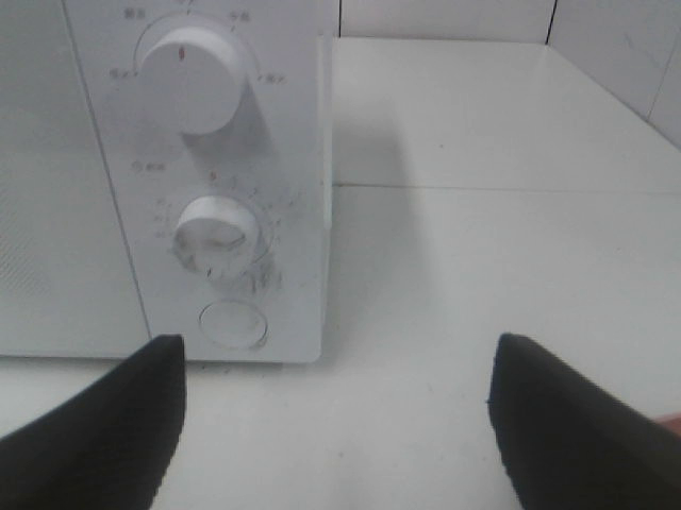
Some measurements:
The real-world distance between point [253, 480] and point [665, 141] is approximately 61.2 centimetres.
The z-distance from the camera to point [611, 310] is 37.6 centimetres.
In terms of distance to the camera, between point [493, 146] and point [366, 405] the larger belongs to point [493, 146].
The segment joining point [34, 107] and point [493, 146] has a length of 49.5 centimetres.
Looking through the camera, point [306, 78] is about 21.1 centimetres away.
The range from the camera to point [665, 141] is 63.4 centimetres.
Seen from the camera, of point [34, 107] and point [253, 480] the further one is point [253, 480].
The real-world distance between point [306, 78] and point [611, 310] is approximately 28.6 centimetres.
